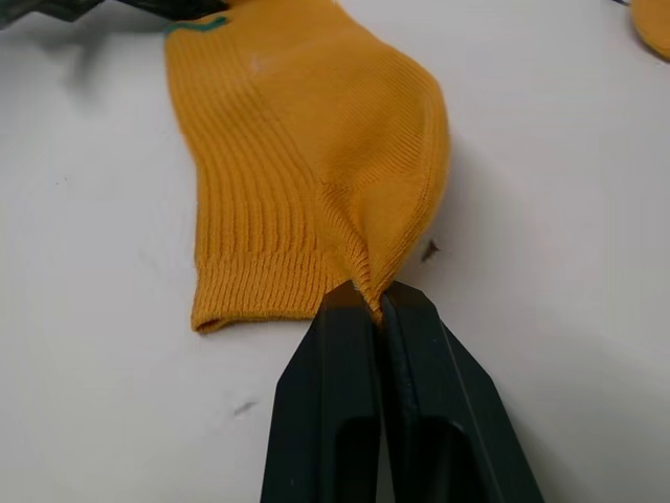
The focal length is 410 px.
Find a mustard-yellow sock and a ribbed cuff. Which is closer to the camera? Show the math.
Mustard-yellow sock: pixel (315, 126), depth ≈ 13.5 cm
Ribbed cuff: pixel (283, 285), depth ≈ 10.6 cm
Depths: 10.6 < 13.5
Closer to the camera: ribbed cuff
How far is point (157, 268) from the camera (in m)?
0.12
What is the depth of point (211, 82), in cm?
16.3
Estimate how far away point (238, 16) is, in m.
0.19
